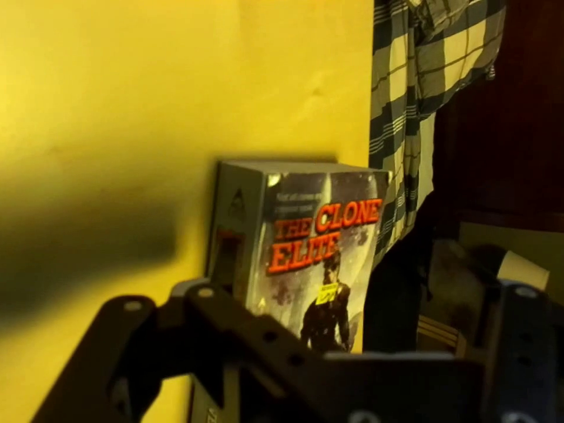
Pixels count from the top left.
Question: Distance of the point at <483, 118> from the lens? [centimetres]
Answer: ~140.7 centimetres

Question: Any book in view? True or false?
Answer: true

